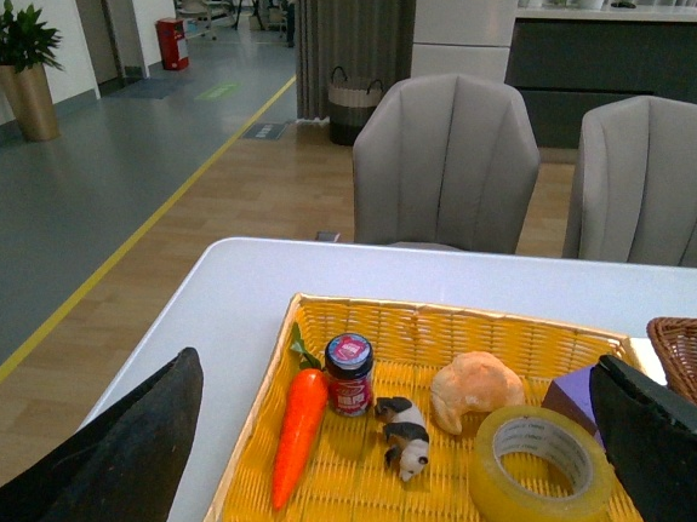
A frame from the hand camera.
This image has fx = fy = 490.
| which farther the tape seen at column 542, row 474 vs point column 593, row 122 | point column 593, row 122 |
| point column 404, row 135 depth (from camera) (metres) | 1.08 |
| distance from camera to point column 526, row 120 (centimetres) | 101 |
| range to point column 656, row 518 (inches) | 3 |
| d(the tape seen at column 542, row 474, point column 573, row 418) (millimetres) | 60 |
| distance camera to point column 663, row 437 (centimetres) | 8 |
